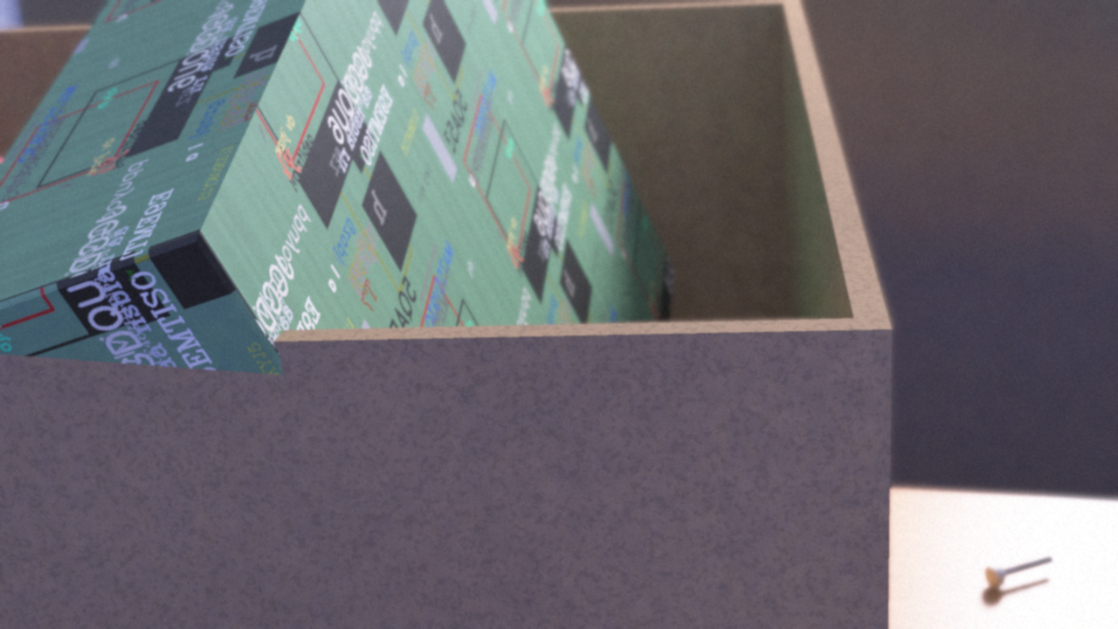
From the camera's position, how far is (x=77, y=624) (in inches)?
11.34

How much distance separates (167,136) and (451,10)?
112 millimetres

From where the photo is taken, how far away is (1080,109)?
0.82 metres

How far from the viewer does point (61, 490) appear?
11.04 inches

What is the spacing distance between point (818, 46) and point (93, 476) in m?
0.61

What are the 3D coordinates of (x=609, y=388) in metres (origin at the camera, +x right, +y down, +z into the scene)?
(0.007, 0.011, 0.267)

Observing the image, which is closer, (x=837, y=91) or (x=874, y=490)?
(x=874, y=490)

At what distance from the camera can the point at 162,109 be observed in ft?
1.00

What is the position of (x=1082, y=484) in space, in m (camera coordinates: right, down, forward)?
(0.256, 0.083, 0.878)

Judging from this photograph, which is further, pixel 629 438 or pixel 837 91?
pixel 837 91

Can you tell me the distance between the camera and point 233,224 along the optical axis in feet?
0.88

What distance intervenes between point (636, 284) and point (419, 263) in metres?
0.14

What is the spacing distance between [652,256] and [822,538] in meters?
0.22

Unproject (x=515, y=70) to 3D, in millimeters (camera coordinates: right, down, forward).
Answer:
(-10, -57, 422)

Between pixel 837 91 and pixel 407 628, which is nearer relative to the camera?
pixel 407 628

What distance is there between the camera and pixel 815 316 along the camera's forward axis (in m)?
0.38

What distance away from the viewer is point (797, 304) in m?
0.48

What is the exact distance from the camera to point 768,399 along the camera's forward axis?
0.27 m

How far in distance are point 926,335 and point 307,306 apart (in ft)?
2.06

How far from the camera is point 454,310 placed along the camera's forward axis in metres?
0.34

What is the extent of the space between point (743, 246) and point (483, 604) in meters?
0.30
